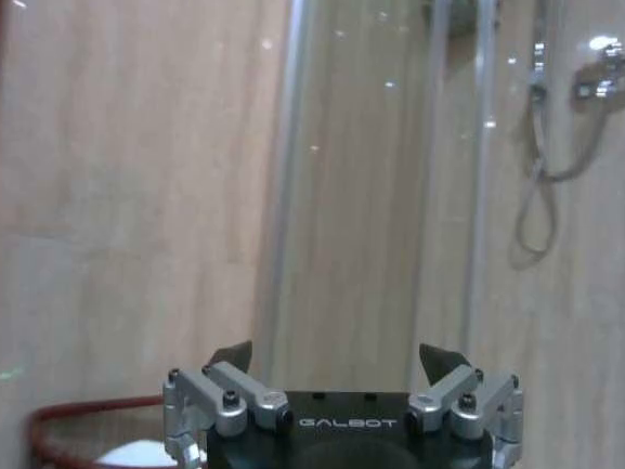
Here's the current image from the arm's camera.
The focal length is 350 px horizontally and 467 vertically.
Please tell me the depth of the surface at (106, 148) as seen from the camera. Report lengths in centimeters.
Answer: 59 centimeters
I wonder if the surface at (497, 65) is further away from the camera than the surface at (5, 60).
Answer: yes
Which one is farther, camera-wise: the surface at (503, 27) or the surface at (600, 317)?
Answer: the surface at (503, 27)
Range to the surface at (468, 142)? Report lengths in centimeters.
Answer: 136 centimeters
